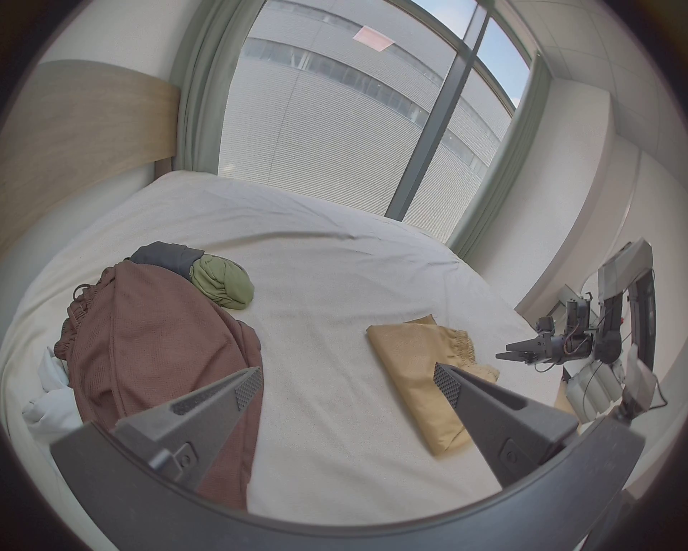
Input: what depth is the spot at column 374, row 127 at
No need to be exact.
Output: 42 in
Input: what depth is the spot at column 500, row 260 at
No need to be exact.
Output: 61 in
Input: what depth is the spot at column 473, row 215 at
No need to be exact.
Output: 60 in
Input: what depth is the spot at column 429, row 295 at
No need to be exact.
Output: 23 in
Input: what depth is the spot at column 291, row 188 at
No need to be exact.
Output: 46 in
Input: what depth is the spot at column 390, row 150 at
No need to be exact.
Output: 47 in
